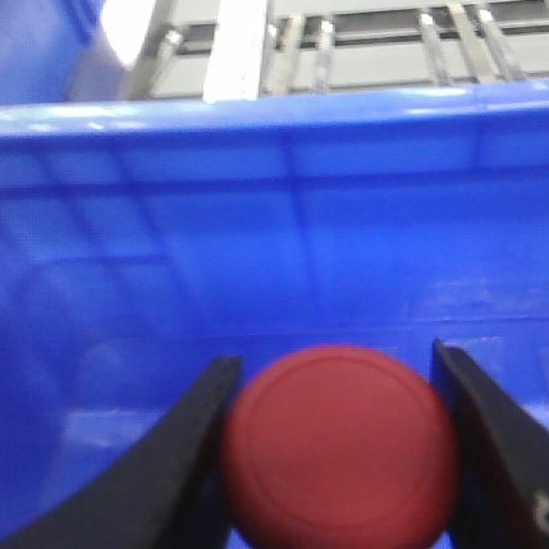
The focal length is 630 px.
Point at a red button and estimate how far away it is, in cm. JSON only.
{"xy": [338, 456], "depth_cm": 9.2}
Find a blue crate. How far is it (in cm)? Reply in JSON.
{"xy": [547, 225], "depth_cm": 27.1}
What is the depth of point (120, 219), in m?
0.267
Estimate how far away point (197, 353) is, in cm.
34.4
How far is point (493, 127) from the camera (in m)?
0.226
